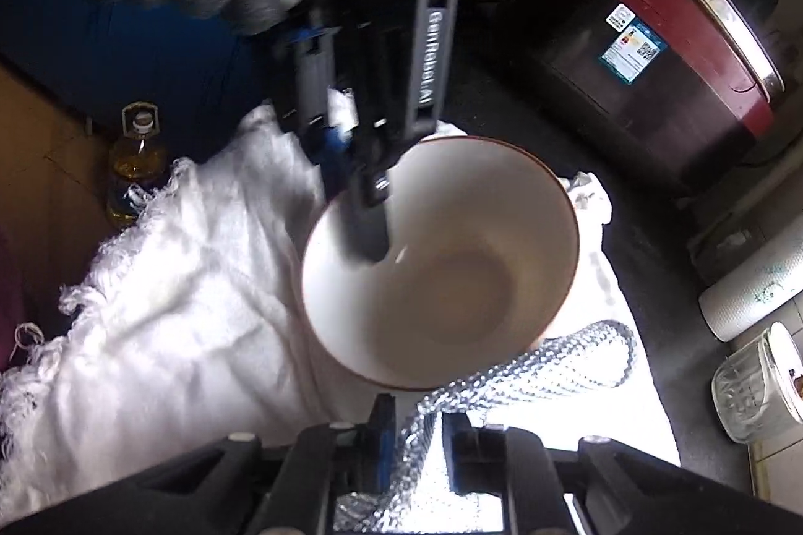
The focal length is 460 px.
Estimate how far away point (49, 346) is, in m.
0.13
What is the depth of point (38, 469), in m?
0.11
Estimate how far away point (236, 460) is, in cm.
7.6
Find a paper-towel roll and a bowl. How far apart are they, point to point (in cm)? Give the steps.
Paper-towel roll: at (798, 255), depth ≈ 37.2 cm
Bowl: at (475, 274), depth ≈ 19.0 cm
Offset across the image ≈ 38.9 cm
Depth offset = 37.2 − 19.0 = 18.2 cm
Total distance = √(offset across the image² + depth offset²) = √(38.9² + 18.2²) = 42.9 cm
